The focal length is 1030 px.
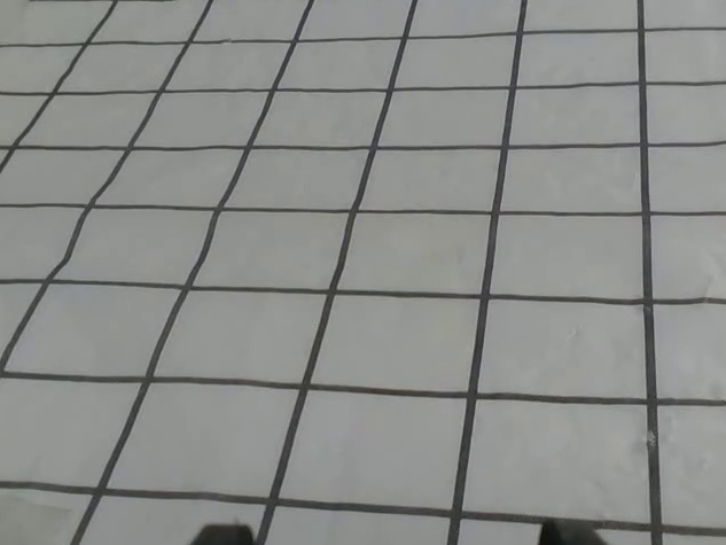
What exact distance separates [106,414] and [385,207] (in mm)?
114

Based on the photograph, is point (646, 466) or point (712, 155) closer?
point (646, 466)

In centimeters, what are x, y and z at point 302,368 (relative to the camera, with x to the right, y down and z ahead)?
(-1.7, 2.7, 28.5)

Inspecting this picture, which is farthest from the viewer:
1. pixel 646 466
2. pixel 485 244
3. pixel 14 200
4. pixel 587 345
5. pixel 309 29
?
pixel 309 29

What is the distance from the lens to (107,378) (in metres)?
0.29

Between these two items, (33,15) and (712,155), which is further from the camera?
(33,15)

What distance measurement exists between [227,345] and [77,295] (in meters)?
0.06

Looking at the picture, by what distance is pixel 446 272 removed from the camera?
310 mm

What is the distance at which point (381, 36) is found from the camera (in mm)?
425

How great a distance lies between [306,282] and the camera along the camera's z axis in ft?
1.03

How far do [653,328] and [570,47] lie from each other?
0.510 ft

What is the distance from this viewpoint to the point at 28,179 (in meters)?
0.37

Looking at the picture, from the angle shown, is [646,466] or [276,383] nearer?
[646,466]

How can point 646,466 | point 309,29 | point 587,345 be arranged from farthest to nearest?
1. point 309,29
2. point 587,345
3. point 646,466

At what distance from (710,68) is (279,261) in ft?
0.57

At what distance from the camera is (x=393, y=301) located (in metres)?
0.30

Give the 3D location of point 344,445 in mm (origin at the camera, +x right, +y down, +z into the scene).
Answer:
(-5, 44, 262)

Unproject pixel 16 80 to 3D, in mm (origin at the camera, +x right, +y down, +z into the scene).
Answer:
(-143, -79, 431)

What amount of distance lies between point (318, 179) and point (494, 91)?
79mm

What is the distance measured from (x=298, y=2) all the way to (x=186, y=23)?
0.162 ft

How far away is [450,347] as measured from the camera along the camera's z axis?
0.936ft

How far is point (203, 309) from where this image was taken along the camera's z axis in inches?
12.17

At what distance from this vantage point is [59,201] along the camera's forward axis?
36.2 cm
